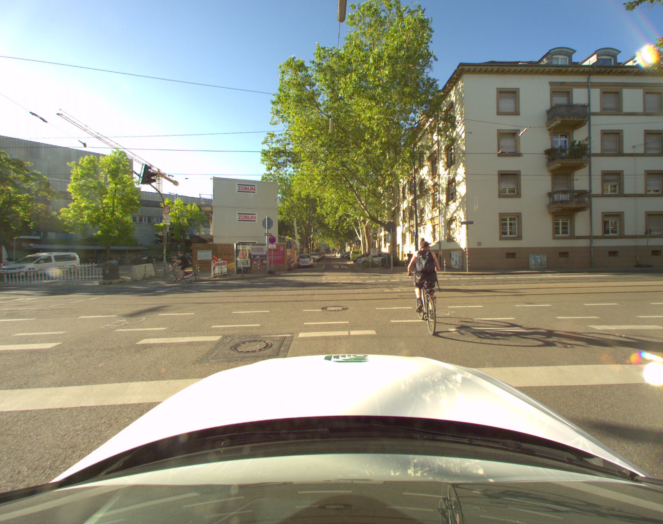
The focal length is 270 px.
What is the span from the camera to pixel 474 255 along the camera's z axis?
19733mm

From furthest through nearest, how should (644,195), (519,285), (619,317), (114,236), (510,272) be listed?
1. (114,236)
2. (644,195)
3. (510,272)
4. (519,285)
5. (619,317)

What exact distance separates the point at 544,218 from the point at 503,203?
3421 millimetres

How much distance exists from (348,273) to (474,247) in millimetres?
9709

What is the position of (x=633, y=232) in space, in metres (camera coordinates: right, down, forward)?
(23.51, -2.28, 19.77)

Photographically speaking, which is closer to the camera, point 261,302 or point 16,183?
point 261,302

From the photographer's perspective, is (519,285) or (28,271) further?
(28,271)

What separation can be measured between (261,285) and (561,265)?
72.1ft

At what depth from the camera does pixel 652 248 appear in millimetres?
19852

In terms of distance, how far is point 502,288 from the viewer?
1055 centimetres

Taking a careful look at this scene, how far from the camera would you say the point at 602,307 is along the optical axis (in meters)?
6.92

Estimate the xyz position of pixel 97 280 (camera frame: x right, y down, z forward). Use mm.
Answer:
(-16760, 1270, 19942)

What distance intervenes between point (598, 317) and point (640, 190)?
2359cm

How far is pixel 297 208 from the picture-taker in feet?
231

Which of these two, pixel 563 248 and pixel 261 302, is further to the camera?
pixel 563 248

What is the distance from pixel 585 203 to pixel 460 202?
8670 millimetres

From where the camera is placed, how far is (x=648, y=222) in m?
19.8

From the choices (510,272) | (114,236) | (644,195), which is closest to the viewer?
(510,272)

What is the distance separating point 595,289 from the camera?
967 centimetres

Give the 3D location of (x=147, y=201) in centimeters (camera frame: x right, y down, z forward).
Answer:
(-4148, -1355, 6162)

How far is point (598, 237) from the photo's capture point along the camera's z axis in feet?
64.6

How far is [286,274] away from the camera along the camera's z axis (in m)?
20.9

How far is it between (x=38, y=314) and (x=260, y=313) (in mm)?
6386
